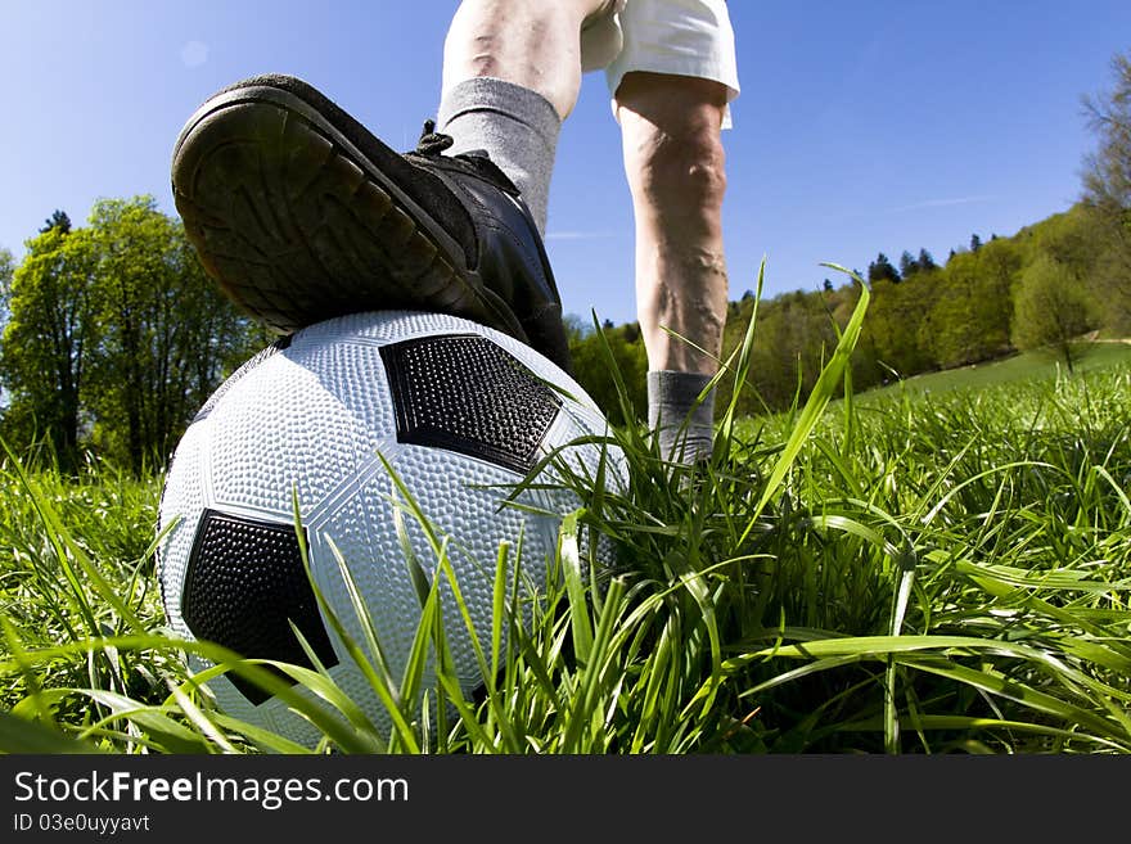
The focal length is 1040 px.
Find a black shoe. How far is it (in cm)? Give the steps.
Pixel: (354, 219)
Opposite edges: (172, 157), (558, 296)
Span in the image = √((558 - 172)² + (296 - 157)²) = 410 px
True span ≈ 20.9 cm
Depth = focal length × true span / span in the image = 1040 × 20.9 / 410 = 53.0 cm
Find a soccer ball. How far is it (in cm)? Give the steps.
Pixel: (357, 504)
Opposite edges: (169, 623), (562, 373)
Span in the image = √((562 - 169)² + (623 - 373)²) = 466 px
True span ≈ 21.0 cm
Depth = focal length × true span / span in the image = 1040 × 21.0 / 466 = 46.9 cm
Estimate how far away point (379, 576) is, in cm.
43.7
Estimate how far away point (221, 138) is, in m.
0.491
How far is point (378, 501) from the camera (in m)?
0.449
